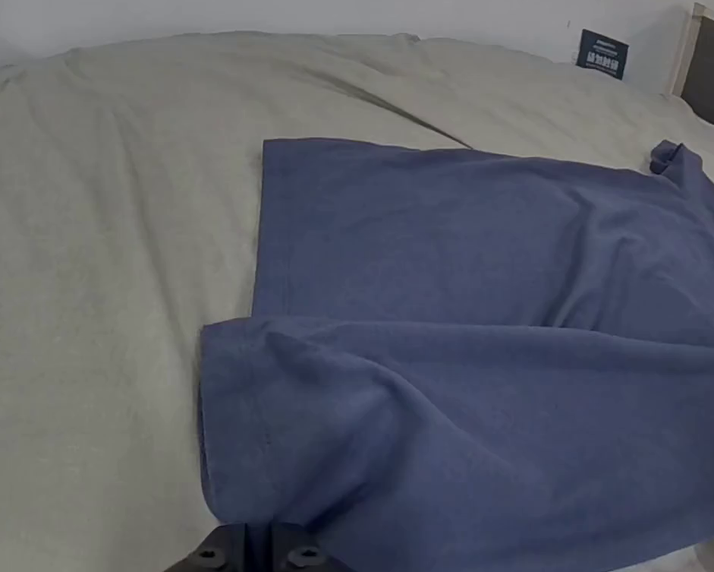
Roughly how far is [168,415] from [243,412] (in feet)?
0.13

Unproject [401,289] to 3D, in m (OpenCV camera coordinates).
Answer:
(0.024, 0.002, 0.237)

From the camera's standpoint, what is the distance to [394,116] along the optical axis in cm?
44.9

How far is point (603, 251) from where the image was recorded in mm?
285

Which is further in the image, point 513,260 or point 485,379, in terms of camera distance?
point 513,260

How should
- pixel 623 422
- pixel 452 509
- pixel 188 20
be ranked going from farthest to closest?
1. pixel 188 20
2. pixel 623 422
3. pixel 452 509

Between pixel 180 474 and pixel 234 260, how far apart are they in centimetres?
13.6

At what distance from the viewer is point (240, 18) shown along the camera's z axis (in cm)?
86.7

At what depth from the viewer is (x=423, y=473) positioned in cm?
15.4

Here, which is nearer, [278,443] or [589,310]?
[278,443]

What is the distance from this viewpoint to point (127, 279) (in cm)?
23.3

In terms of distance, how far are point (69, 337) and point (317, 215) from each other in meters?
0.17

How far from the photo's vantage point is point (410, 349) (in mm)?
200

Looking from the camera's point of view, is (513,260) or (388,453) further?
(513,260)

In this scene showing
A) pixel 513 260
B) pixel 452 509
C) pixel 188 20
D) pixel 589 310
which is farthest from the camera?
pixel 188 20

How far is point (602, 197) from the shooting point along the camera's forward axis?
1.150 feet

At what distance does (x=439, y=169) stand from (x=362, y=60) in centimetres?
40.0

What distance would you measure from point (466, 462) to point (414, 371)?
4.9cm

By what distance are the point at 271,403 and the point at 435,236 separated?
0.511 feet

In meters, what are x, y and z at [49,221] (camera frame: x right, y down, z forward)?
(-0.226, -0.056, 0.267)

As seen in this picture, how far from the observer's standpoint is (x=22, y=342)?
19.0 centimetres

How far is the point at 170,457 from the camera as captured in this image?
6.45 inches

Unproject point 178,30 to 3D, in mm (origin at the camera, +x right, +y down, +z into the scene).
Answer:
(-375, -616, 850)
